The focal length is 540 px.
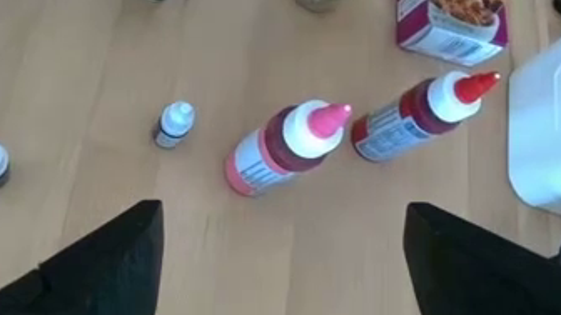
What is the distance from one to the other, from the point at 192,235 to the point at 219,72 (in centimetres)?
11.2

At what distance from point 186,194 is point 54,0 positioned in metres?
0.148

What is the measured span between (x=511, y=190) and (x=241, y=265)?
0.237 metres

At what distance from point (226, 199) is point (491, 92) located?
25.6 cm

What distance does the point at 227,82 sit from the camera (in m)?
0.365

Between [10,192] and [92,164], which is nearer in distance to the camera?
[10,192]

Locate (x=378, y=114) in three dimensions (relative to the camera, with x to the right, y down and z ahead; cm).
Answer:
(6.4, -3.0, 36.8)

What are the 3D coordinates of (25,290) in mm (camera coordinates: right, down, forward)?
(-32, 17, 67)

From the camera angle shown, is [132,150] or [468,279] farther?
[132,150]

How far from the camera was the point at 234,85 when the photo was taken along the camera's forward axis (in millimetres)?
366

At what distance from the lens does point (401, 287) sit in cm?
38.1

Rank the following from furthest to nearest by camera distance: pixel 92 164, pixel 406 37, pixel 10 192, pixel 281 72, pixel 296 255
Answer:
pixel 406 37
pixel 281 72
pixel 296 255
pixel 92 164
pixel 10 192

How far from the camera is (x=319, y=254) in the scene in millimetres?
362

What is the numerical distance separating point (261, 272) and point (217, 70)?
0.136 metres

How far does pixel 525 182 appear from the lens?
43.3 centimetres

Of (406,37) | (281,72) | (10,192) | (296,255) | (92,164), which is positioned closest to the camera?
(10,192)

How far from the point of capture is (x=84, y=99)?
322 mm

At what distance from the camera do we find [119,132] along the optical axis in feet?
1.069

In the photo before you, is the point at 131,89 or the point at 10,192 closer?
the point at 10,192

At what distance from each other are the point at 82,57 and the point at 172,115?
78 millimetres

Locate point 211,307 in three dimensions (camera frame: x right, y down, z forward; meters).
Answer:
(-0.042, 0.088, 0.323)

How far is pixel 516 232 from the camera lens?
0.436m

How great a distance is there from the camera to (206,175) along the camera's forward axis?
1.123 ft
